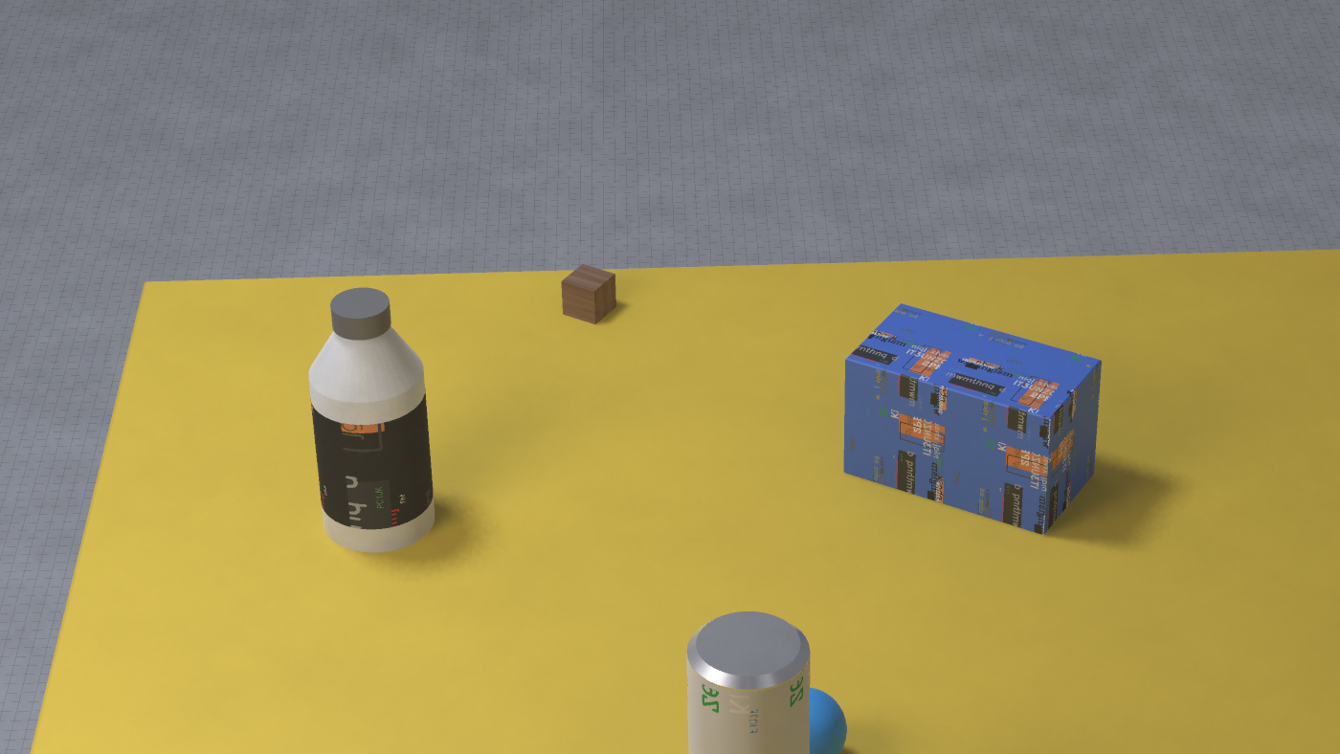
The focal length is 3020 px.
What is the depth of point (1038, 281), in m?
1.80
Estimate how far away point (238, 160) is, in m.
3.25
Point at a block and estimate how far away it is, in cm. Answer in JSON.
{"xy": [589, 294], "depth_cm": 175.9}
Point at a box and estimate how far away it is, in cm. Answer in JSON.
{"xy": [971, 417], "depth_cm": 157.1}
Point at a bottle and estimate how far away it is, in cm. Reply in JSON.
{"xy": [370, 429], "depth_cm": 154.2}
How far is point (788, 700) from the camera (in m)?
1.29
